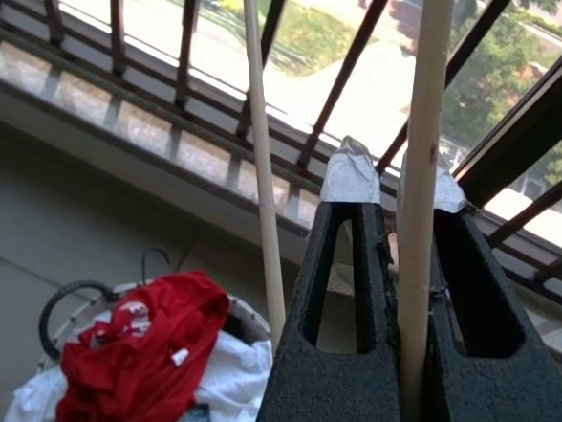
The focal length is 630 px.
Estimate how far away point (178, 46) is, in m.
1.081
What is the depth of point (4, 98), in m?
1.206
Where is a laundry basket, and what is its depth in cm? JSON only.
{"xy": [248, 327], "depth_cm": 100.6}
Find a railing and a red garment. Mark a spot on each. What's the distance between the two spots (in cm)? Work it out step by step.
Railing: at (554, 249), depth ≈ 117.9 cm
Red garment: at (129, 392), depth ≈ 82.7 cm
Difference in the image plane ≈ 70.3 cm
Depth difference = 117.9 - 82.7 = 35.2 cm
Total distance = √(difference in the image plane² + depth difference²) = √(70.3² + 35.2²) = 78.6 cm
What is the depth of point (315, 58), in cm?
96.7
